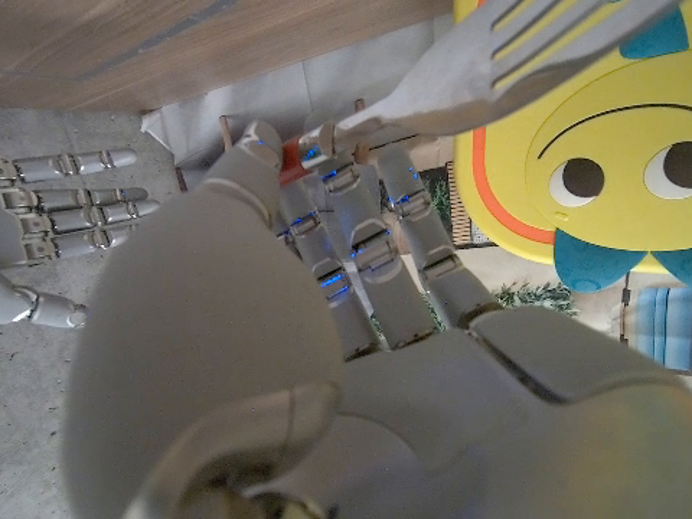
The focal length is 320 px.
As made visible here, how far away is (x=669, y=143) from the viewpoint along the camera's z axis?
0.282 metres

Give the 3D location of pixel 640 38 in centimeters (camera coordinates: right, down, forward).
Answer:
(22.9, -15.9, 27.7)

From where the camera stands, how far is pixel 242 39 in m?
0.446

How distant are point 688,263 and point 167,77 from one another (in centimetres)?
71.0

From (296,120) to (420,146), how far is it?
26.4cm

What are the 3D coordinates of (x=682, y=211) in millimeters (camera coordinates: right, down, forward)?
(273, -36, 287)

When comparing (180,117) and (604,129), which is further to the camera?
(180,117)

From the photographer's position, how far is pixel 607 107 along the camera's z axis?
0.974 ft

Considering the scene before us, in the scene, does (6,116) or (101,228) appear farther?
(6,116)

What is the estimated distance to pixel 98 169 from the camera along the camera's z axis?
0.293 m

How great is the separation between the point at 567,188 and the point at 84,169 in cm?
45.4

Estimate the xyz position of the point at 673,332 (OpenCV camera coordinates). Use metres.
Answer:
(0.496, 0.103, 0.528)

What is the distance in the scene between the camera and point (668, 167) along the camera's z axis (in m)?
0.285

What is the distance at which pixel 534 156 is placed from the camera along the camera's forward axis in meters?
0.335

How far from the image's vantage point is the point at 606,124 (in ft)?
0.984

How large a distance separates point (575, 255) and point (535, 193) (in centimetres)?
6.8

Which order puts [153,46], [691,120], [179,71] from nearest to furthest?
[691,120], [153,46], [179,71]

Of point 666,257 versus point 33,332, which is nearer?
point 666,257

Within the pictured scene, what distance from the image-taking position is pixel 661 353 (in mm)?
538

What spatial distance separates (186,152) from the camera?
0.772 metres

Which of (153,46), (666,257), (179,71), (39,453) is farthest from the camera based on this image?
(39,453)

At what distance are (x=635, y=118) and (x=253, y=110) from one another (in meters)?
0.614

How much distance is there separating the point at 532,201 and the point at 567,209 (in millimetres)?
30
